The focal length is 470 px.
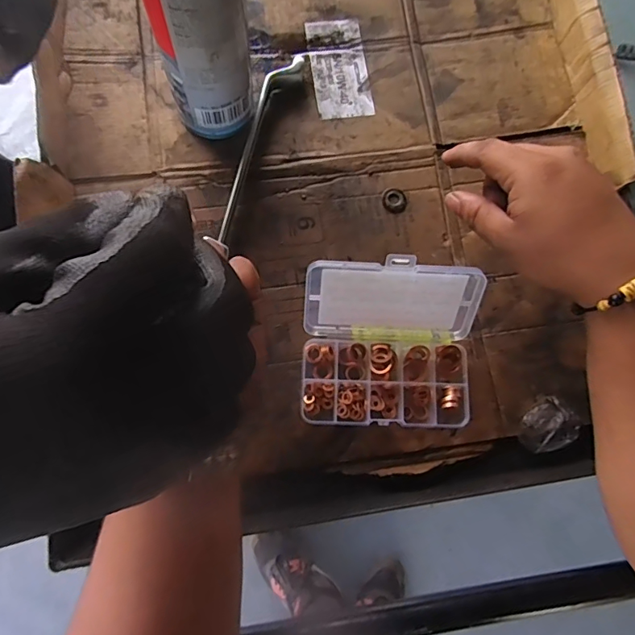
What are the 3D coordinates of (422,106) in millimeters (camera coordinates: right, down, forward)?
(94, -188, 418)

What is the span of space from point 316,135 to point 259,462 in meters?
0.275

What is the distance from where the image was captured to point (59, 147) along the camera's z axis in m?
0.367

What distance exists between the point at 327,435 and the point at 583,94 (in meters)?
0.363

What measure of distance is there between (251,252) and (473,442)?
233mm

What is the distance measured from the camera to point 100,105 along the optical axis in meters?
0.398

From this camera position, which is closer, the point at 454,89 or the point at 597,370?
the point at 597,370

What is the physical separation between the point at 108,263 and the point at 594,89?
1.419 feet

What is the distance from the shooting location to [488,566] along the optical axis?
1064mm

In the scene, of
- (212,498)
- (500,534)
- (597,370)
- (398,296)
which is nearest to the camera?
(212,498)

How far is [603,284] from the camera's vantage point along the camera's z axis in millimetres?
273

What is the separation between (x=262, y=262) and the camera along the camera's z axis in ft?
1.265

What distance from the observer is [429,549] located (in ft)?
3.638

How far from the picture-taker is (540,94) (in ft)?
1.377

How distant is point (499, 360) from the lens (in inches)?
15.03

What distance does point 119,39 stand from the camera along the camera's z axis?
41.2 cm

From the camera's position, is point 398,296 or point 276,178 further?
point 276,178

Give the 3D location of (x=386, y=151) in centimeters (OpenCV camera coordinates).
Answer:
(6.0, -14.5, 40.7)

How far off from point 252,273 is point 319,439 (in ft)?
0.537

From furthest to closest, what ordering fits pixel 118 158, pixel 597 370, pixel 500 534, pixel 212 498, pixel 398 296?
pixel 500 534 > pixel 118 158 > pixel 398 296 > pixel 597 370 > pixel 212 498

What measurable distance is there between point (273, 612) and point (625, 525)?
3.230 ft

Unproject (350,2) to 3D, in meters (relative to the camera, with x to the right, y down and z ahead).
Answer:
(0.030, -0.293, 0.435)

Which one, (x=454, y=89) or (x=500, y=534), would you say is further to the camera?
(x=500, y=534)
